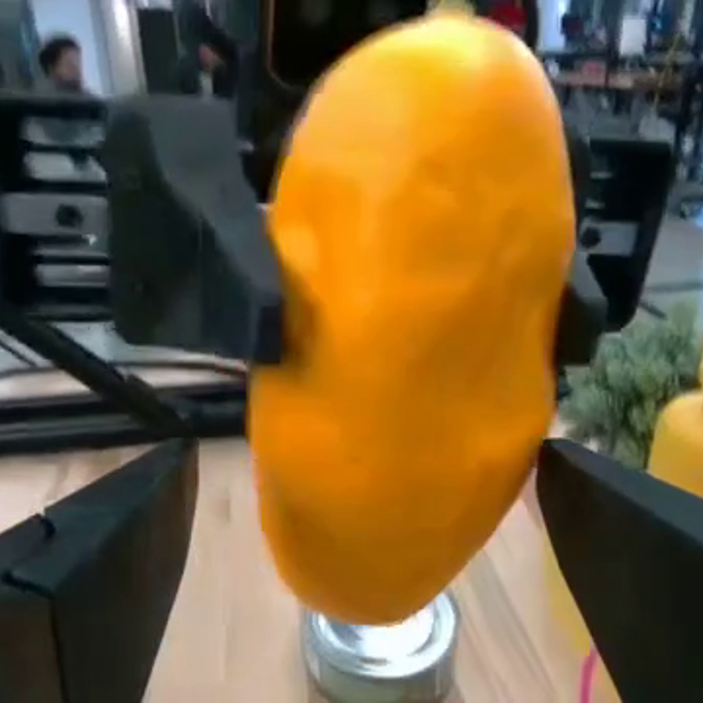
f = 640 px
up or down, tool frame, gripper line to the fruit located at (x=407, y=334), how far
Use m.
0.027 up
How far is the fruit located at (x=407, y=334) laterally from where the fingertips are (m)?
0.003 right
